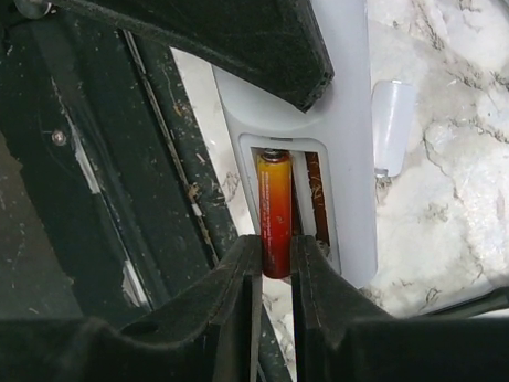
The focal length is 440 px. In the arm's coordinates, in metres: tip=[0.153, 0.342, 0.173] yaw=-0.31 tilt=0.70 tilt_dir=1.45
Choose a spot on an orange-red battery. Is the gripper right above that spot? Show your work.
Orange-red battery: pixel (274, 162)
Going straight down, the gripper lands at: (277, 241)
Offset right in the image ≈ 0.002 m
Offset up in the image ≈ 0.029 m
Image right, in the arm's axes = (cos(yaw), sin(yaw)) = (cos(-0.31), sin(-0.31)) = (0.952, -0.305)
Image up, in the arm's axes = (-sin(yaw), cos(yaw)) = (0.305, 0.952)
Move = offset right × image right + offset up × image up = 0.002 × (0.952, -0.305) + 0.029 × (0.305, 0.952) = (0.011, 0.027) m
New position = tip + move = (0.153, 0.342) + (0.011, 0.027) = (0.164, 0.369) m
Distance to move = √(0.011² + 0.027²) = 0.029 m
Lined up (within 0.02 m)? 0.029 ≥ 0.02, so no
